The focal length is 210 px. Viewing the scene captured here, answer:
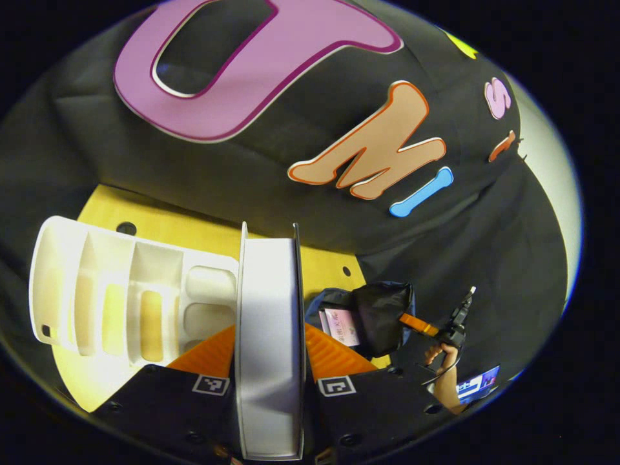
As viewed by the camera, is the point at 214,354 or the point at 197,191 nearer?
the point at 214,354

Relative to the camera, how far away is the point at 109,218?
0.321 m

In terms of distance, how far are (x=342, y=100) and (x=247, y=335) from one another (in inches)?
12.73

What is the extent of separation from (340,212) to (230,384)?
534 millimetres

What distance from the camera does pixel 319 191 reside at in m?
0.447

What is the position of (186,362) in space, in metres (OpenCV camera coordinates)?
(-0.057, 0.074, 0.069)

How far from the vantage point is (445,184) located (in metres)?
0.583

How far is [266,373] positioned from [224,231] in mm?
544

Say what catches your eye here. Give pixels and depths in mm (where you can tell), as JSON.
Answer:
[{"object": "white bookshelf", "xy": [119, 290]}, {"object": "schoolbag", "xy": [325, 303]}, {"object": "pink book", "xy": [341, 326], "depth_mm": 608}]

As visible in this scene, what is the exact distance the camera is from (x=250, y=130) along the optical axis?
26.1 centimetres

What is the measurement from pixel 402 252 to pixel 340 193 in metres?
0.733

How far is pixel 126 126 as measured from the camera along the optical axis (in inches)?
6.70

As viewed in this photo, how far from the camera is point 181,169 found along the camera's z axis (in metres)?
0.293

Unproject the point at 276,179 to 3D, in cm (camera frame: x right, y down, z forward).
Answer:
(-6.3, -11.6, 38.3)

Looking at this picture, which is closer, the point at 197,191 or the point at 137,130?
the point at 137,130

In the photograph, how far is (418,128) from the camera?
1.002 feet

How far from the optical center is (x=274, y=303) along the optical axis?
112mm

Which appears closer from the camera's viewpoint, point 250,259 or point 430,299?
point 250,259
